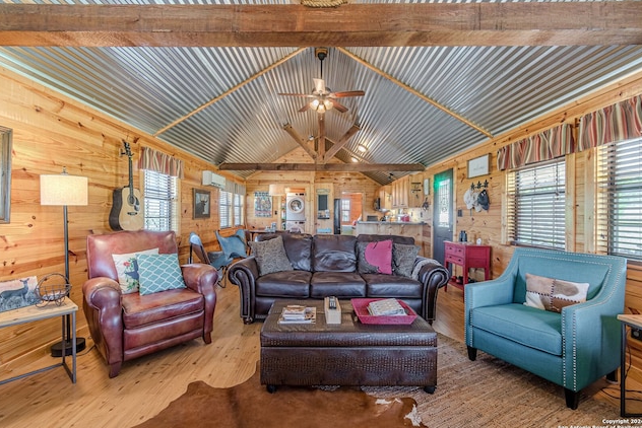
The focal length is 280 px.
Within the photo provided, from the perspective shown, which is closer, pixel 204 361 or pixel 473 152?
pixel 204 361

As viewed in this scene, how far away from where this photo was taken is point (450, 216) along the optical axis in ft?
17.0

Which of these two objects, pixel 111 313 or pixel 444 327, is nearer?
pixel 111 313

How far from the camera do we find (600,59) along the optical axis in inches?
87.8

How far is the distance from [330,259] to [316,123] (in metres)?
4.54

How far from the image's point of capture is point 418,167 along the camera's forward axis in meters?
6.28

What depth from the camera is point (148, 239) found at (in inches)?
114

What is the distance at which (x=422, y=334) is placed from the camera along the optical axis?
1.84 m

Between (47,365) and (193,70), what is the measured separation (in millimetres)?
3165

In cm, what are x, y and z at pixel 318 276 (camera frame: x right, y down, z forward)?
(-3, 75, 332)

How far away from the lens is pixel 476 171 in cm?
426

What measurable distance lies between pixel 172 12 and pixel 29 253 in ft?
7.45

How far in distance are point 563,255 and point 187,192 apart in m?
5.35

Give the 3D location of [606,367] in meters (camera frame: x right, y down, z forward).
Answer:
(1.90, 1.02, 1.84)

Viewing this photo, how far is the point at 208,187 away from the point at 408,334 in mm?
5408

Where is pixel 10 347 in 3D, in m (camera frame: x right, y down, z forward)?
(-2.45, 1.05, 2.17)

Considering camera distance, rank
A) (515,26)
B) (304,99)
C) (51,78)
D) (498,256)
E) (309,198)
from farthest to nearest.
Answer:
(309,198) → (304,99) → (498,256) → (51,78) → (515,26)

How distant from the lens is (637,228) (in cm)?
222

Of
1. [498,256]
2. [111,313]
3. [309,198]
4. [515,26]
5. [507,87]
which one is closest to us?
[515,26]

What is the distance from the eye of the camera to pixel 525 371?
7.10 ft

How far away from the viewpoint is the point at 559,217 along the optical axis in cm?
298

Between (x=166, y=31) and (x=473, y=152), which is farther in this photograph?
(x=473, y=152)

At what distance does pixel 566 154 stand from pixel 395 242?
78.1 inches
